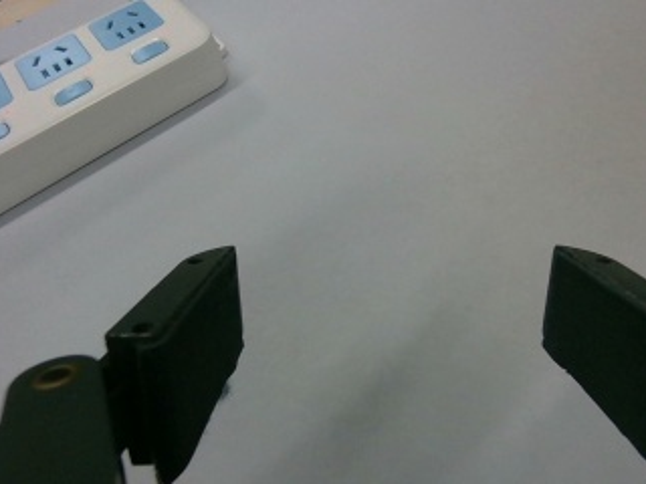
what's the real distance point x=1, y=41 to the power strip located at x=55, y=91
I need it in cm. Digits only.
Answer:
14.6
what's the real distance point x=63, y=73 to point x=576, y=23
I need it in cm. Digits only.
Answer:
27.9
what's the real distance point x=210, y=285 to point x=315, y=400
I need it in cm. Digits only.
Answer:
8.9
